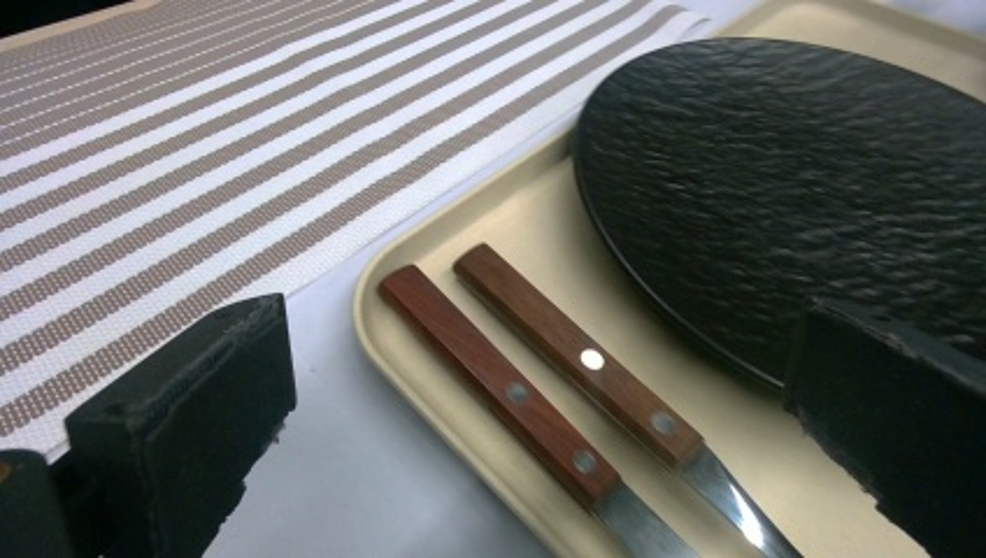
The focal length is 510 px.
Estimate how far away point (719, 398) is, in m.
0.164
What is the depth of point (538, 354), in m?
0.169
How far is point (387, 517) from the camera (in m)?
0.141
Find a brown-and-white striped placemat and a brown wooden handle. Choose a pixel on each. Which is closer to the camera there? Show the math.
Brown-and-white striped placemat: pixel (233, 133), depth ≈ 23.7 cm
Brown wooden handle: pixel (584, 470), depth ≈ 13.8 cm
Compare the depths: 13.8 < 23.7
Closer to the camera: brown wooden handle
